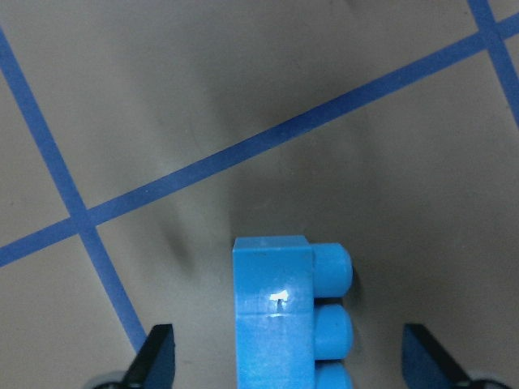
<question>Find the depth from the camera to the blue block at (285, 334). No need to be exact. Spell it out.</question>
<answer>sixteen centimetres</answer>
